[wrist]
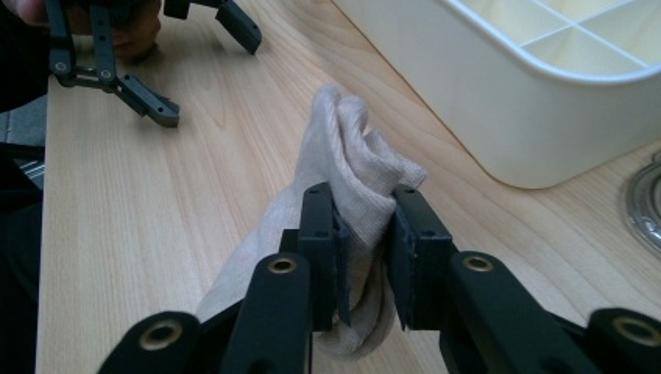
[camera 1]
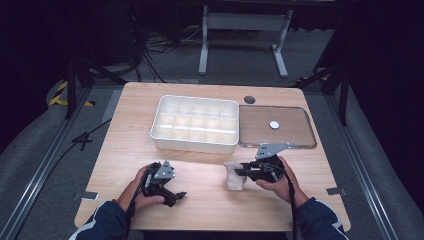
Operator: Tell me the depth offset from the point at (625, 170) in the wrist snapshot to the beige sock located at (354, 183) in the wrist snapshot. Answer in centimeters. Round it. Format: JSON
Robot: {"estimate_cm": -8}
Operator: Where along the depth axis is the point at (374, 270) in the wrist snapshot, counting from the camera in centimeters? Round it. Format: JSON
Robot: {"estimate_cm": 10}
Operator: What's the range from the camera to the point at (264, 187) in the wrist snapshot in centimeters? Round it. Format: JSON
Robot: {"estimate_cm": 20}
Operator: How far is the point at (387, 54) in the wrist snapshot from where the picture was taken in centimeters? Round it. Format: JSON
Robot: {"estimate_cm": 24}
